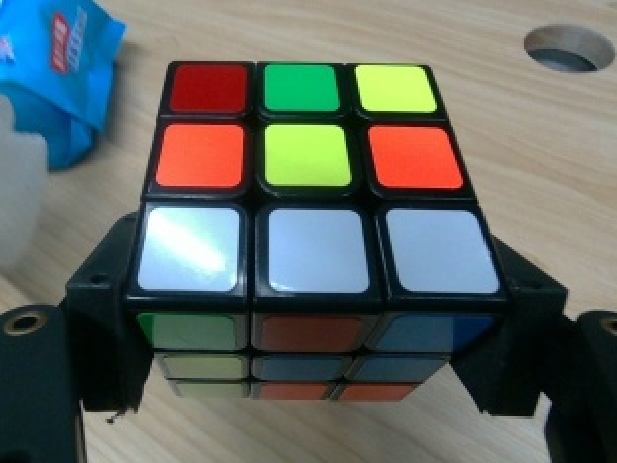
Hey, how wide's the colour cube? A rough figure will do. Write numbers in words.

Six centimetres.

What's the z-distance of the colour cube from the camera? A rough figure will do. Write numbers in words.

Seven centimetres.

